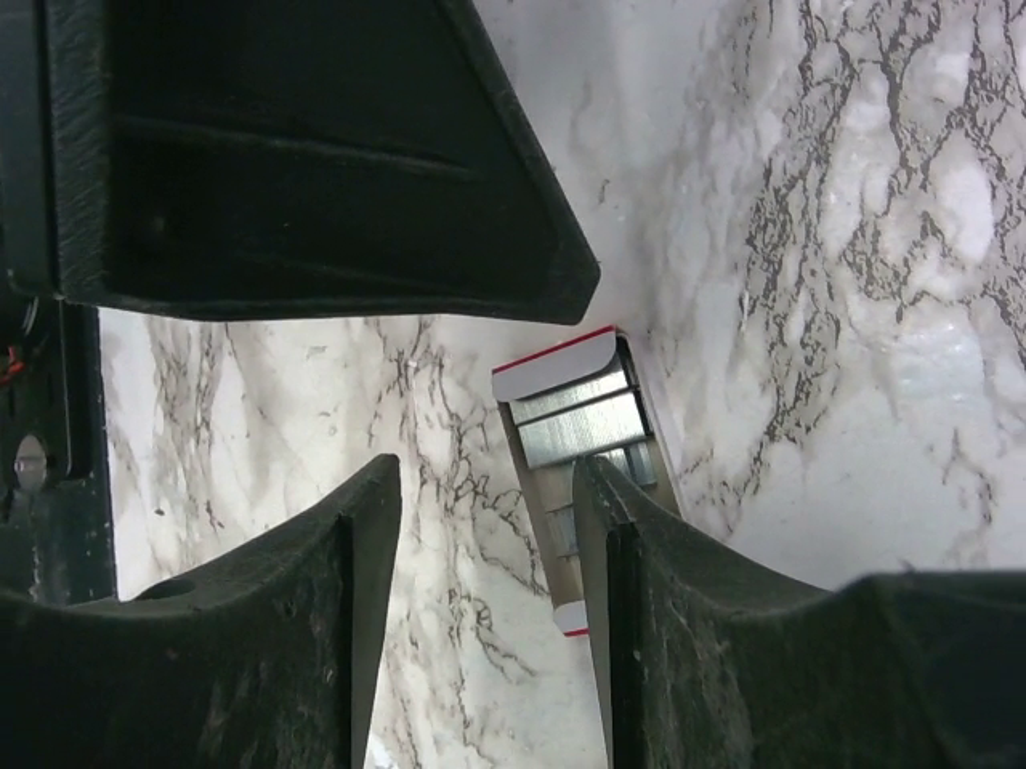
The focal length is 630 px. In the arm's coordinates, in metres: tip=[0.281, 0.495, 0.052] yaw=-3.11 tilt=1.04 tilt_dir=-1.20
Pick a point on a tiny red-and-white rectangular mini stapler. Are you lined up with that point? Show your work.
Tiny red-and-white rectangular mini stapler: pixel (577, 420)
Going straight down, the gripper lands at: (532, 460)
Error right in the picture ~ 0.014 m
Error up in the picture ~ 0.011 m
Picture right, in the arm's axes = (cos(yaw), sin(yaw)) = (cos(-3.11), sin(-3.11)) = (-1.000, -0.032)
Picture up, in the arm's axes = (-sin(yaw), cos(yaw)) = (0.032, -1.000)
Move = error right * picture right + error up * picture up = 0.014 * (-1.000, -0.032) + 0.011 * (0.032, -1.000) = (-0.014, -0.011) m
Target = tip + move = (0.281, 0.495) + (-0.014, -0.011) = (0.267, 0.484) m
Length of the move = sqrt((-0.014)**2 + (-0.011)**2) = 0.018 m
Lined up (within 0.02 m)? 0.018 < 0.02, so yes
